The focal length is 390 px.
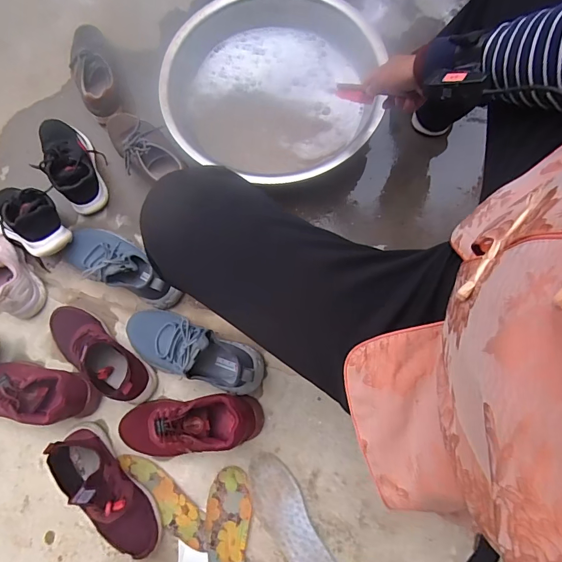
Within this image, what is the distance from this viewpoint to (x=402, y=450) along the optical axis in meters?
0.379

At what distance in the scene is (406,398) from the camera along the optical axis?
0.375m

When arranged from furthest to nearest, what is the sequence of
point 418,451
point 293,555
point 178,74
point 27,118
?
point 27,118
point 178,74
point 293,555
point 418,451

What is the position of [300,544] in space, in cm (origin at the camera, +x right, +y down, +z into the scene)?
(3.2, 44.8, 70.5)

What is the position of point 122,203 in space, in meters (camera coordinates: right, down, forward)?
(-0.355, -0.174, 0.854)

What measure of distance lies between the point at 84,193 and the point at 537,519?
87.3cm

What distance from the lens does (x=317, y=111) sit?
0.842m

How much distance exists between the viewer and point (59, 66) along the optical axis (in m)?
0.972

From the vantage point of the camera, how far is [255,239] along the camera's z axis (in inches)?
15.94

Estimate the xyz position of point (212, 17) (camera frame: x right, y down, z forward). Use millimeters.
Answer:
(-150, -572, 816)

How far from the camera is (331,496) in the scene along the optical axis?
0.727m

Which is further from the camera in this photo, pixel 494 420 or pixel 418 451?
pixel 418 451

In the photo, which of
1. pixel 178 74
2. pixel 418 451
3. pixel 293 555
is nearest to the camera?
pixel 418 451

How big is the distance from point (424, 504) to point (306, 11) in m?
0.884

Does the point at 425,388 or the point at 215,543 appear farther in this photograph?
the point at 215,543

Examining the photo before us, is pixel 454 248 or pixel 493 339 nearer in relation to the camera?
pixel 493 339

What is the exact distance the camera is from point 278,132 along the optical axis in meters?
0.831

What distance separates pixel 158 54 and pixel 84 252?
0.568 m

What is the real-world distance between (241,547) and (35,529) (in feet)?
1.243

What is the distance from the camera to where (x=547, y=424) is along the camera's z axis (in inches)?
6.79

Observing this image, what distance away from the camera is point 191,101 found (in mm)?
800

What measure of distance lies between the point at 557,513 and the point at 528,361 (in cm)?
5.9

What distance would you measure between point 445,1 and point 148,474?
123.9 centimetres
